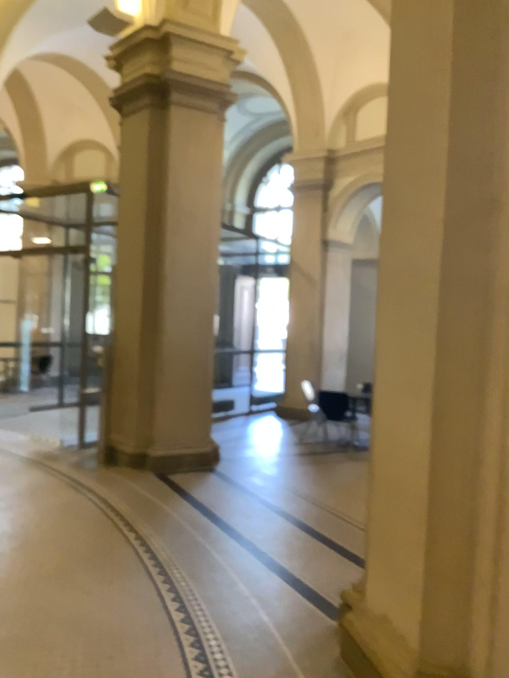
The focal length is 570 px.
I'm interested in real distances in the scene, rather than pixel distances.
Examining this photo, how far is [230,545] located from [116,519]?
99 centimetres

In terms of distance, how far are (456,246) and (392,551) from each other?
1354 millimetres

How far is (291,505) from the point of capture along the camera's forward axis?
498 cm

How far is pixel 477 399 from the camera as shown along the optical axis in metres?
2.21

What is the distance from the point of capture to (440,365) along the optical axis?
228 cm

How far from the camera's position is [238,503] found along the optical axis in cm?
497

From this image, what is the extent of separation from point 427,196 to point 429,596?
5.32ft

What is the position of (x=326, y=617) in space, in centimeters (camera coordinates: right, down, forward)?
(40, 159, 318)

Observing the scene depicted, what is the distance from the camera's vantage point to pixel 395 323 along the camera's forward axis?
2.59 metres

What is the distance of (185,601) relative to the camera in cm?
326

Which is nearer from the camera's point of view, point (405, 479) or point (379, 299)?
point (405, 479)

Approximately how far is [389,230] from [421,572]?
1.48 metres

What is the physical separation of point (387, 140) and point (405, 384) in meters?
1.19

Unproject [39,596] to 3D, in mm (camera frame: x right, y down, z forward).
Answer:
(-1218, 1509, 3254)

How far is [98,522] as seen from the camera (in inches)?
174

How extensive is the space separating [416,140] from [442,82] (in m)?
0.26

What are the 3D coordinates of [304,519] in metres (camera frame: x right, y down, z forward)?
(0.42, 1.54, 4.69)

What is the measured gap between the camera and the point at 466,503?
88.2 inches

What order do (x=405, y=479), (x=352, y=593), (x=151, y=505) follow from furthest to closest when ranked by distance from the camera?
1. (x=151, y=505)
2. (x=352, y=593)
3. (x=405, y=479)

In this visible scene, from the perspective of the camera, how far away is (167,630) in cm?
294

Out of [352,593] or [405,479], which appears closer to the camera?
[405,479]

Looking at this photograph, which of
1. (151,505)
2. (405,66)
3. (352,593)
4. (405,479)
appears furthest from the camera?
(151,505)

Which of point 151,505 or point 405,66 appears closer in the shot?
point 405,66
